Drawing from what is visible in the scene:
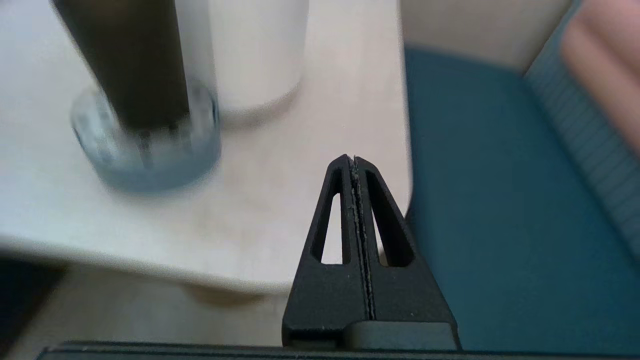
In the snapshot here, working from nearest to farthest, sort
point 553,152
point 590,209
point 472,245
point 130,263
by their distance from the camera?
point 130,263 → point 472,245 → point 590,209 → point 553,152

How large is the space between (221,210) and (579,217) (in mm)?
768

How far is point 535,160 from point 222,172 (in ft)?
2.602

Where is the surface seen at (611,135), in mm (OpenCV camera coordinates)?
(717, -115, 782)

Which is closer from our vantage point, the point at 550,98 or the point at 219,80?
the point at 219,80

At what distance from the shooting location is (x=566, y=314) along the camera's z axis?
54.3cm

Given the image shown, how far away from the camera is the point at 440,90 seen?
961 mm

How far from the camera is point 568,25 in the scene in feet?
3.153

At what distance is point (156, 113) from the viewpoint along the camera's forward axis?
0.887 ft

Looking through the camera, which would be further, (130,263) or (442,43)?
(442,43)

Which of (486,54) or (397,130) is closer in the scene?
(397,130)

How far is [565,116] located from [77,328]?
4.924ft

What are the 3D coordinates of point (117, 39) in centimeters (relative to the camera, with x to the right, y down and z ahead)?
(-13.6, -9.5, 21.4)

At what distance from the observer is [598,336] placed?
0.527 meters

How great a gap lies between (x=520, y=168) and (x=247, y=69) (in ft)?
2.359

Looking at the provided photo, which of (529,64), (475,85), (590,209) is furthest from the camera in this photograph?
(529,64)

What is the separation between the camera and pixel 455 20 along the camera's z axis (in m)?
1.177

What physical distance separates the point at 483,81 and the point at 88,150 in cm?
108.3

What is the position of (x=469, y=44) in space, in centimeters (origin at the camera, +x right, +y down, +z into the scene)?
(56.9, -52.6, 122.3)

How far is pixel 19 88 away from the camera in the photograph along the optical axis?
1.208 feet

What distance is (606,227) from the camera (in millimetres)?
686

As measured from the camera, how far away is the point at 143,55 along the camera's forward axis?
23.0 centimetres

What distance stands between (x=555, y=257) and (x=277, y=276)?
1.997 feet
